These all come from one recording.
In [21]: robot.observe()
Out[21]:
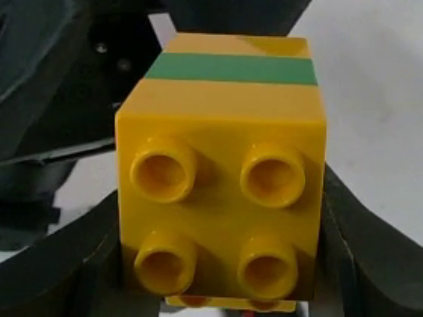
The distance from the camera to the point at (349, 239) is 91 millimeters.
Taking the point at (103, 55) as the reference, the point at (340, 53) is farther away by 254 millimeters.
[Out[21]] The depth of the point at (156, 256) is 103 millimeters.
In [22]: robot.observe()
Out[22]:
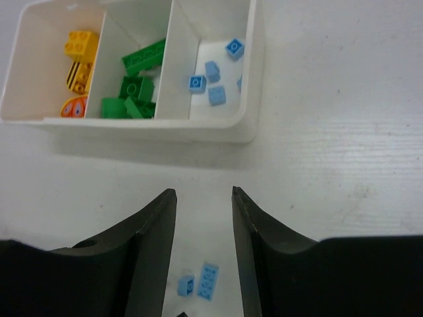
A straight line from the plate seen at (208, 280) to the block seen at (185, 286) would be 23 millimeters long.
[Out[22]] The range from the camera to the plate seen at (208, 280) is 258 millimeters.
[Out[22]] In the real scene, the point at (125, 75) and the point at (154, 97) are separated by 45 millimeters, point to point.
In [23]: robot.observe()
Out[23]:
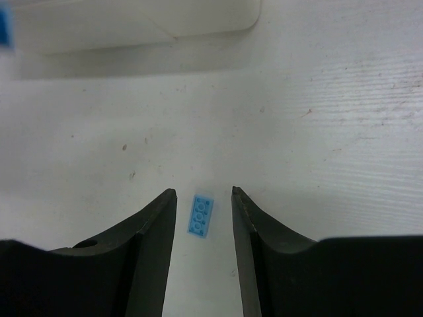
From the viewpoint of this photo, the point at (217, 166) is 204 millimeters away.
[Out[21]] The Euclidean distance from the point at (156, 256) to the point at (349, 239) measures 32 millimeters.
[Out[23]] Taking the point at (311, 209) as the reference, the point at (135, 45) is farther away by 58 millimeters.
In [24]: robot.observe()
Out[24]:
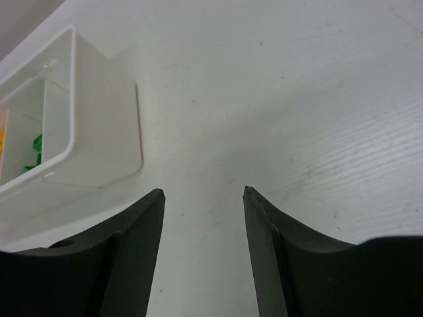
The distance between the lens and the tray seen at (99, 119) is 241 millimeters.
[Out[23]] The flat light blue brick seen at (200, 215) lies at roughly 207 millimeters from the camera.
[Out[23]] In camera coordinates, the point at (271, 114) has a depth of 188 millimeters.
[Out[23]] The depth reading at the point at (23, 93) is 299 millimeters.
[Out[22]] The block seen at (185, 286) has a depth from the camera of 254 millimeters.
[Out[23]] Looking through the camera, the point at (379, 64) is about 162 millimeters away.
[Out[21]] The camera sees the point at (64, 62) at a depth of 149 millimeters.
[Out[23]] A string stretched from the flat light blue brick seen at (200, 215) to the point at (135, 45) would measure 161 millimeters.
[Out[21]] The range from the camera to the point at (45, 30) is 142 millimeters.
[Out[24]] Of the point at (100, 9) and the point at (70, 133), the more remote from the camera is the point at (100, 9).
